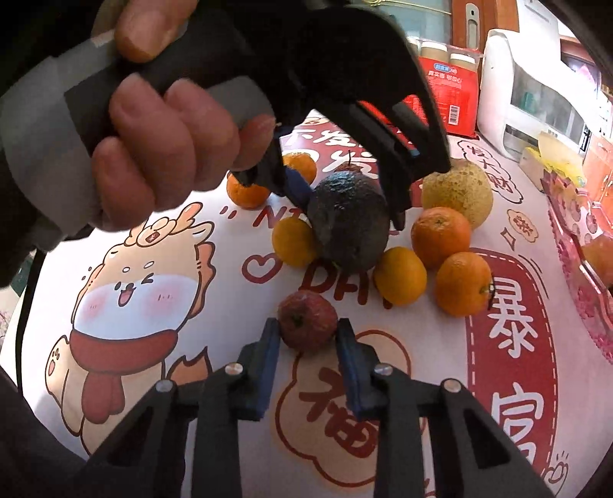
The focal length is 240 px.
1. I need to know which of the spot at column 313, row 454 and the spot at column 487, row 239 is farther from the camera.
spot at column 487, row 239
2. How far into the scene is the red carton at pixel column 448, row 92, counting from the camera, in m? Digits only.
0.293
3. How far does the small wrinkled red fruit at pixel column 307, row 326 lie from the point of view of this shot, in m? Digits only.
0.109
4. I'd like the distance from the camera to the avocado at pixel column 349, row 226. I need it in m. Digits only.
0.127
